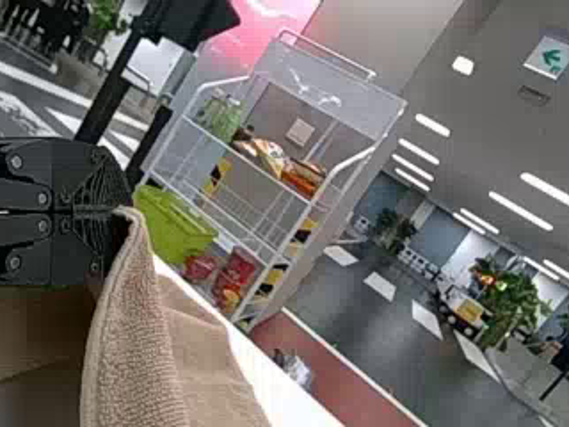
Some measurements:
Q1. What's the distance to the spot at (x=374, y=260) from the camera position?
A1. roughly 8.57 m

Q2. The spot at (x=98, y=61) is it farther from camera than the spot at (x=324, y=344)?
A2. yep

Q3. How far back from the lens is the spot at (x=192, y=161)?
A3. roughly 2.27 m

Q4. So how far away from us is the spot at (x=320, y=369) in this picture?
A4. roughly 2.56 m

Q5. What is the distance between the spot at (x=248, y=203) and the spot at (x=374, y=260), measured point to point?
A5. roughly 6.76 m

